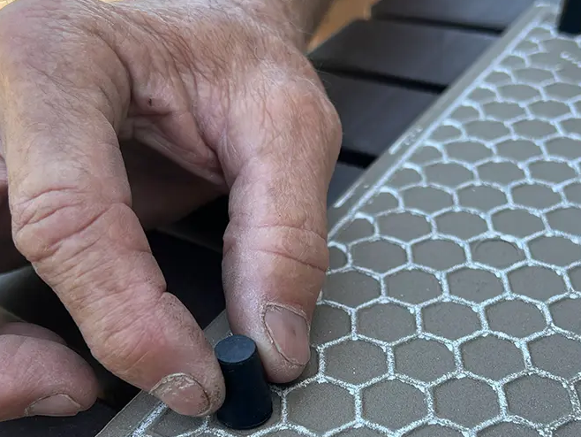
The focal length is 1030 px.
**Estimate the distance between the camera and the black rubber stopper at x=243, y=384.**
23.1 cm

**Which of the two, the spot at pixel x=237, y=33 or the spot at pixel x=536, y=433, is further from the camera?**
The spot at pixel x=237, y=33

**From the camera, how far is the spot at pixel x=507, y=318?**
26.1 cm

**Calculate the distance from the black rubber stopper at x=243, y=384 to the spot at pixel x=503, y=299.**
7.5 cm

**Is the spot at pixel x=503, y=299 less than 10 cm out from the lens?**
No

